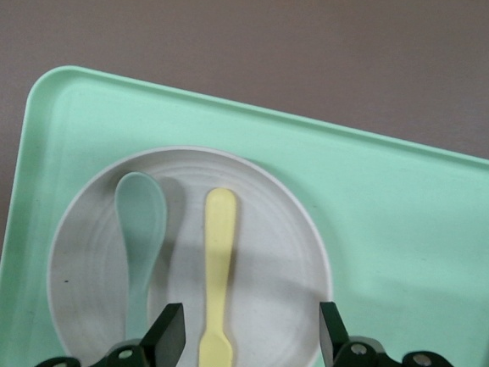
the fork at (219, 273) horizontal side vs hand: left
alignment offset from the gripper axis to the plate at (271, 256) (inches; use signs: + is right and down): 0.4, -0.3
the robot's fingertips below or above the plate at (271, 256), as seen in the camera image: below
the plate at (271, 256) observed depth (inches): 9.5
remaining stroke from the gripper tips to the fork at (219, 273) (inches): 3.0
